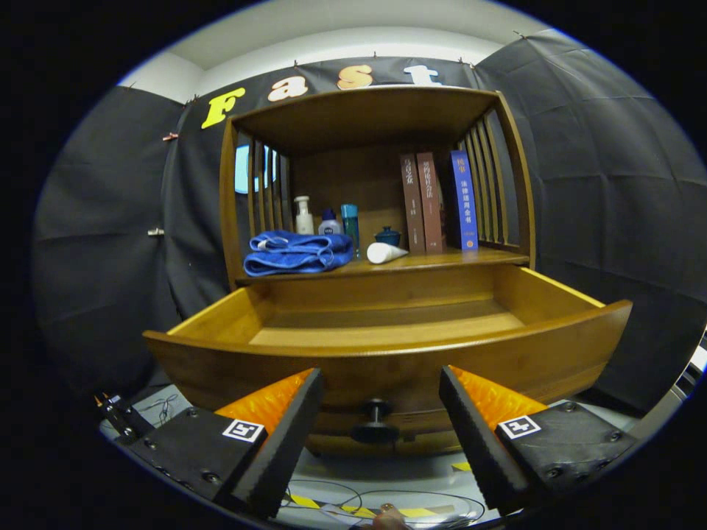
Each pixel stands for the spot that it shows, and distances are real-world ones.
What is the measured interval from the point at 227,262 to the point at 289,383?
1.161ft

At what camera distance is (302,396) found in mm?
103

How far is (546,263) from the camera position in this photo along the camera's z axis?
763 millimetres

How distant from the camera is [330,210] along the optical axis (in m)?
0.616

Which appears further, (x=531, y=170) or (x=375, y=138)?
(x=531, y=170)

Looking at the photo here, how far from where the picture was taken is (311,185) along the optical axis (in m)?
0.710

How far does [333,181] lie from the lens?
0.698 metres

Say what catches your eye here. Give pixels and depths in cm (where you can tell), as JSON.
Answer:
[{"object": "countertop", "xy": [486, 256]}, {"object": "small dark lidded pot", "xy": [387, 235], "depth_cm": 58.5}, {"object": "small white bottle", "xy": [328, 221], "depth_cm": 61.7}, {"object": "folded blue towel", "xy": [298, 252], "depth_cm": 40.6}]

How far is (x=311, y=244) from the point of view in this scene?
425mm

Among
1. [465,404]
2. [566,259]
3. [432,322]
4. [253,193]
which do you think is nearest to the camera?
[465,404]

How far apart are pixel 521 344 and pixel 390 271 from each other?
25.0 cm

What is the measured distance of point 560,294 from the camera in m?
0.218

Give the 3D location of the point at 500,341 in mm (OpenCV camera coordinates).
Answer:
(97, 58, 132)

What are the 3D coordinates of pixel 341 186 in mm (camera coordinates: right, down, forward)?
(-41, -272, 697)

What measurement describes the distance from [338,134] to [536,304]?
0.618m

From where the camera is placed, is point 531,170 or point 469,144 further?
point 531,170

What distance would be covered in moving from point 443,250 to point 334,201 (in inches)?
14.63

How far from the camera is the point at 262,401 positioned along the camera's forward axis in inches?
3.76
